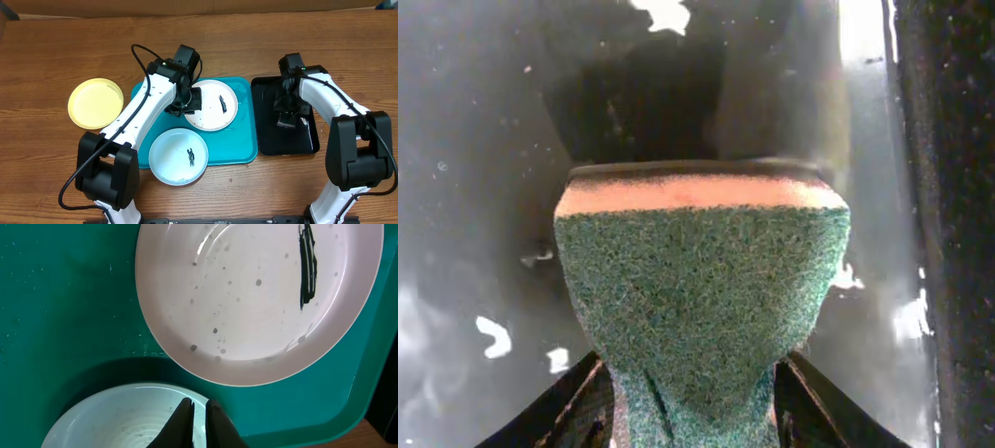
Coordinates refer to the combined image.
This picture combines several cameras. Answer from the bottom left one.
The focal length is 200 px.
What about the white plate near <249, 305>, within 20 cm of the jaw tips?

yes

